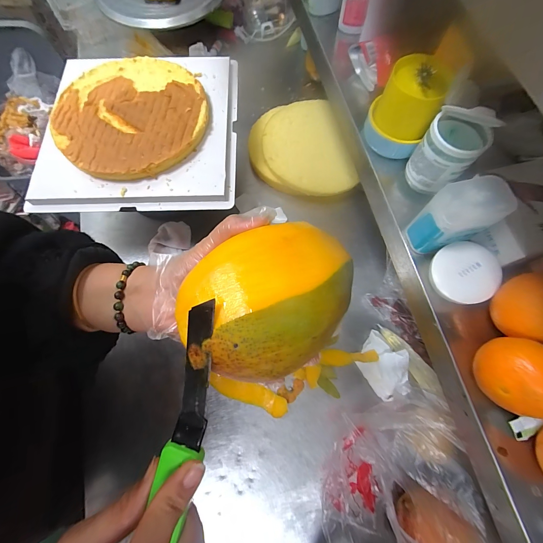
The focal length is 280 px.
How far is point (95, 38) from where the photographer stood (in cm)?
76.6

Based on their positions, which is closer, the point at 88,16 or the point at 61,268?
the point at 61,268

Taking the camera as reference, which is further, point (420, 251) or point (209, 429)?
point (209, 429)

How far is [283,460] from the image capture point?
0.441 m

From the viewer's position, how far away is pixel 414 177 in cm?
33.5

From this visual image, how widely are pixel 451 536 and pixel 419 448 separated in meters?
0.074

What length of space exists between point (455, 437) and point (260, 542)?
32.0 centimetres

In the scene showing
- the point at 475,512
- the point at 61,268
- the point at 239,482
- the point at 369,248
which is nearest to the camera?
the point at 61,268

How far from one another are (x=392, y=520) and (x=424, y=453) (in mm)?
79

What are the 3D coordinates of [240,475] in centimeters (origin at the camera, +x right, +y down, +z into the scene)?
(-4.8, 31.9, 43.5)

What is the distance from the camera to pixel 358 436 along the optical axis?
14.23 inches

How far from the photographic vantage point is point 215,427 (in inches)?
18.01

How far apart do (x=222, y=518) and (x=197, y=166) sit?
540mm

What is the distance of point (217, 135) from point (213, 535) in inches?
24.32

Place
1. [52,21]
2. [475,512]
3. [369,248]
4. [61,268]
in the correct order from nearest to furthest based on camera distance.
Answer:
[61,268] < [475,512] < [369,248] < [52,21]

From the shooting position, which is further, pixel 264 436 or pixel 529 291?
pixel 264 436

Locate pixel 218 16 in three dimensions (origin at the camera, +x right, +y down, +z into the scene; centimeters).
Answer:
(-14.0, -66.4, 72.6)

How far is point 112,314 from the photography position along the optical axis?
256 millimetres

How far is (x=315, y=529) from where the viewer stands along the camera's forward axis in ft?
1.381

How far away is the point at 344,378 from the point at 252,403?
0.193 metres

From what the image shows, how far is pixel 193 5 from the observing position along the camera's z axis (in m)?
0.593

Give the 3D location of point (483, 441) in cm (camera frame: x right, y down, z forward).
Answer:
(20.6, 16.5, 27.0)

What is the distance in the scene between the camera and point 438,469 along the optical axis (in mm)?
301
